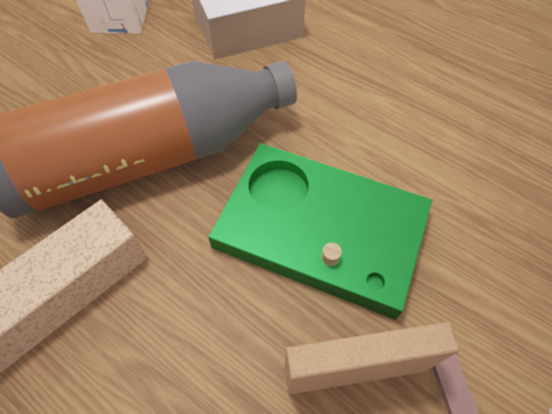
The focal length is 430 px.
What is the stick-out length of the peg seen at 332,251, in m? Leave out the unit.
0.009

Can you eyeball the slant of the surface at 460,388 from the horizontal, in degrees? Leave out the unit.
0

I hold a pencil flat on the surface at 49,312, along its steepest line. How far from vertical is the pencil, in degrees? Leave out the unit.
0

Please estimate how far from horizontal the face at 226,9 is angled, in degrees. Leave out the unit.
2

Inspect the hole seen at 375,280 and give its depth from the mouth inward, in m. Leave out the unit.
0.006

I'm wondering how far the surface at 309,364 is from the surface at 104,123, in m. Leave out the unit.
0.171

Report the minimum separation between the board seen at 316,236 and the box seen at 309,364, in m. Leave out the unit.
0.016

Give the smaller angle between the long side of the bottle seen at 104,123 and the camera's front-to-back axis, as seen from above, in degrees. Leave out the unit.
67

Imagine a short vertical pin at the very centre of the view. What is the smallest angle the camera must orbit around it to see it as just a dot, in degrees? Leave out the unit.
30

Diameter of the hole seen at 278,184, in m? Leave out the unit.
0.039

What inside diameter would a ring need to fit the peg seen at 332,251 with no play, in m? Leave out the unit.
0.010

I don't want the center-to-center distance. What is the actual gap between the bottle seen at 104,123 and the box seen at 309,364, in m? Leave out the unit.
0.137

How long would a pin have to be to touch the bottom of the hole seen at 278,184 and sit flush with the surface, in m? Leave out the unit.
0.010

